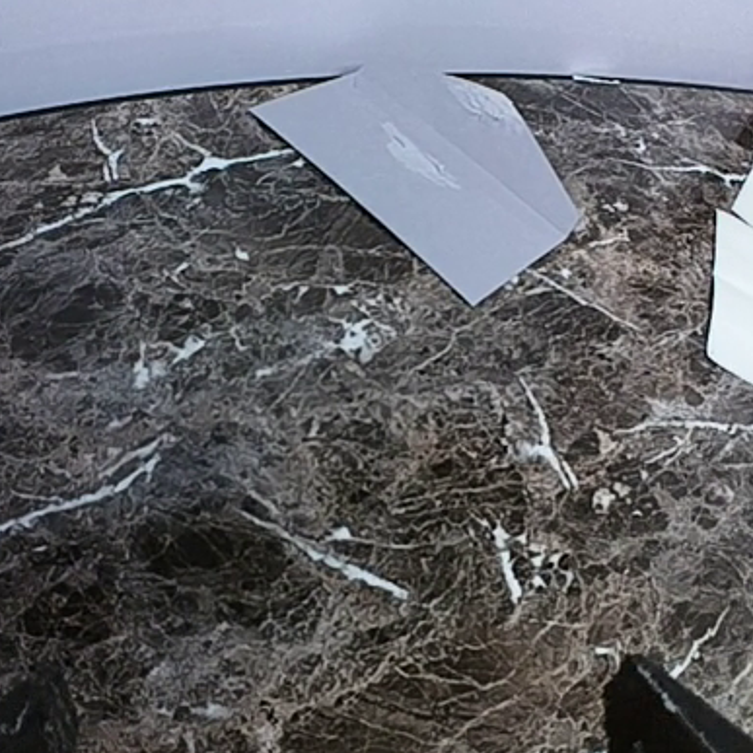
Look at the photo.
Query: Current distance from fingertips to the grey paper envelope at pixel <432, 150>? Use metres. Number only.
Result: 0.429
